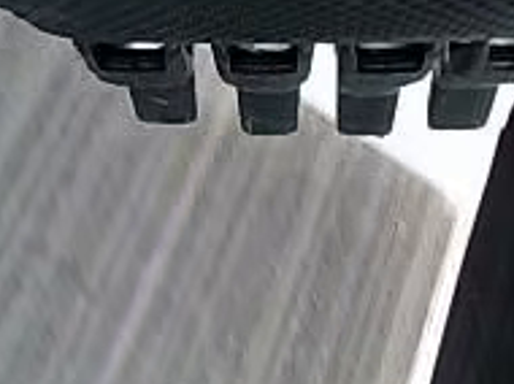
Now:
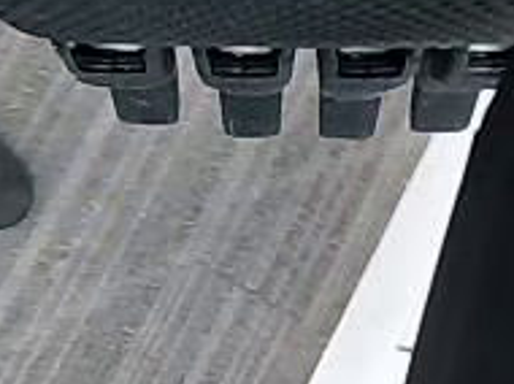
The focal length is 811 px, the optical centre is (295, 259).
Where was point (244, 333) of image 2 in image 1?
out of view
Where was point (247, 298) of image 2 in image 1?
out of view
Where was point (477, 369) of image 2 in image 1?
on the gripper
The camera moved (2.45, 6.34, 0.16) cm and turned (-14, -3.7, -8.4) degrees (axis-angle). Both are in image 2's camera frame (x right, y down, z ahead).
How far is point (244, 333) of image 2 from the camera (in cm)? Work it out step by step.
In image 1: out of view, so can't triangulate
Estimated depth ≈ 73.3 cm
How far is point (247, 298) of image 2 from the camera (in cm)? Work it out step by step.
In image 1: out of view, so can't triangulate
Estimated depth ≈ 73.1 cm
